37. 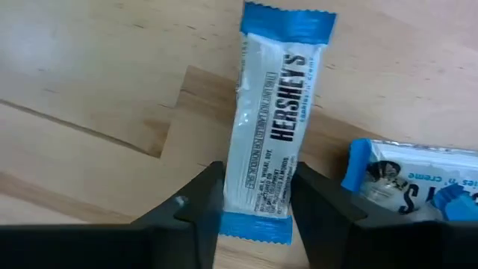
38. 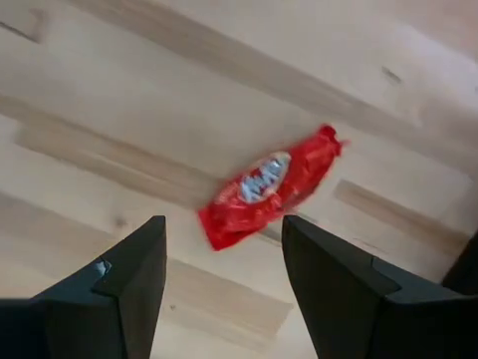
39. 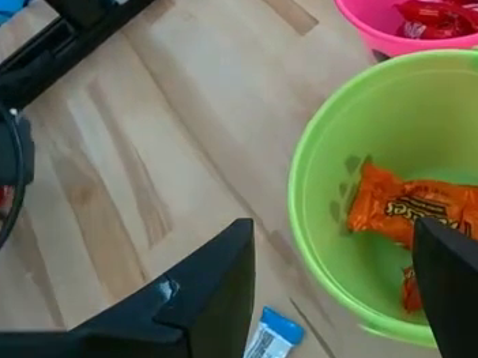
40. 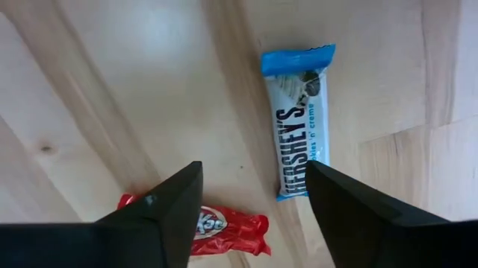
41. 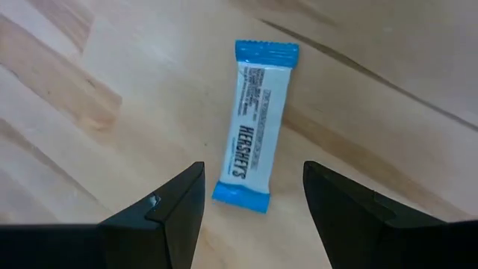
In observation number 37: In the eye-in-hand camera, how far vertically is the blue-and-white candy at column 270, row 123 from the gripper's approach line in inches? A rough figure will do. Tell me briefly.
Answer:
Jog 1 in up.
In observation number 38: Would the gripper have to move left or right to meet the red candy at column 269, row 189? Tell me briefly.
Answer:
Hmm, right.
